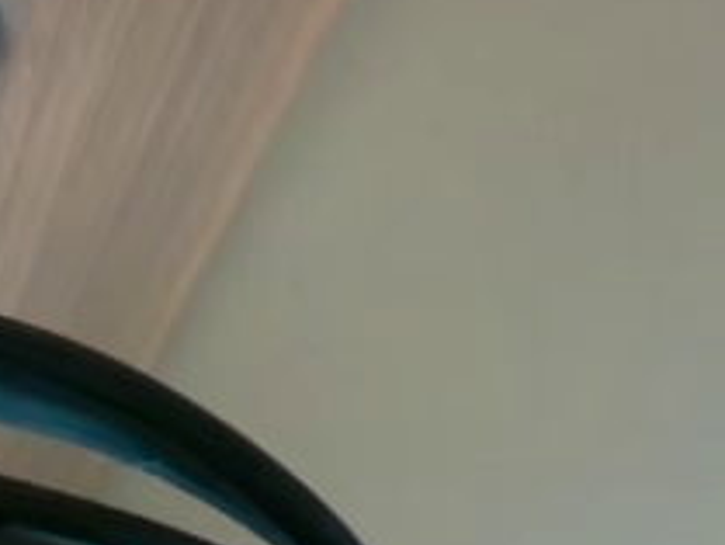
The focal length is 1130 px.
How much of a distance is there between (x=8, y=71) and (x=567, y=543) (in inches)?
13.47

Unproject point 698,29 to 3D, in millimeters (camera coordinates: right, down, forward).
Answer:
(128, -91, 424)

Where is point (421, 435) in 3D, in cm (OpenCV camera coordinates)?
(3.1, 8.5, 57.7)

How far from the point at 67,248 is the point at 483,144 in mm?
180

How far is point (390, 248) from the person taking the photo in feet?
1.787

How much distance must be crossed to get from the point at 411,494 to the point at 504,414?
0.085 meters

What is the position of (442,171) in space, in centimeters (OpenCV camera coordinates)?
(3.7, -4.4, 51.2)

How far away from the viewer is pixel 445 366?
1.811 ft

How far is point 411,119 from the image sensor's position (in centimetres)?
51.2

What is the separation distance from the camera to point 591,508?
53.3 cm

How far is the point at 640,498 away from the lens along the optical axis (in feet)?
1.688

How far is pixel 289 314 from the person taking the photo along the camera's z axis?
59.9 cm

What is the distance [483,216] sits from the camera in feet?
1.670

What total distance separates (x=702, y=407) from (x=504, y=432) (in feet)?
0.345

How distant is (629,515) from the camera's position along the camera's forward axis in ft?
1.714

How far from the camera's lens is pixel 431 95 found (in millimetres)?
501
